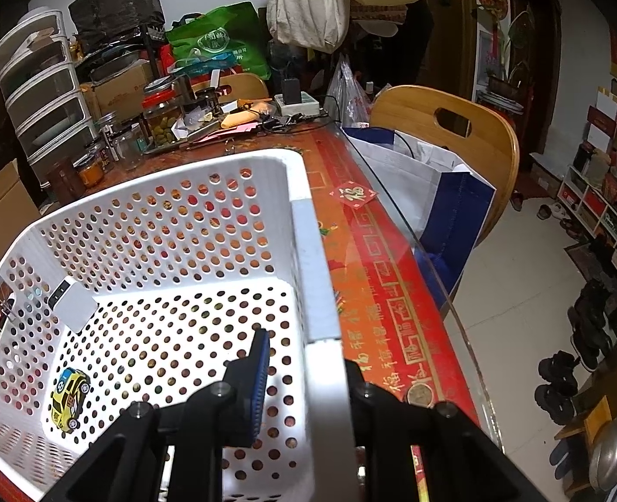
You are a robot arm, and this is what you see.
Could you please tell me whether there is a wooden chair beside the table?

Yes, there is a wooden chair beside the table.

Distance of the white perforated basket seen at 316,273 from the lens? I need it in cm. Tell me briefly.

About 10.0 centimetres.

The spot at 267,297 is how far from the camera? I need it in cm. Answer in a sentence.

I'd say 23.2 centimetres.

Say how far the spot at 270,53 is from the white perforated basket seen at 316,273. I need it in cm. Tell me briefly.

Roughly 120.4 centimetres.

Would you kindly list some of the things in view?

Basket, toy car, jars, chair, bags, shoes

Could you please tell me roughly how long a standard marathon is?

About 42.2 kilometres

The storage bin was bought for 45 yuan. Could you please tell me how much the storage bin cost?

45 yuan

Quick one: the point seen at 72,303 or the spot at 454,410, which is farther out from the camera? Tell me briefly.

Farther: the point seen at 72,303

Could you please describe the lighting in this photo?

Fairly even indoor light, dimmer in the background

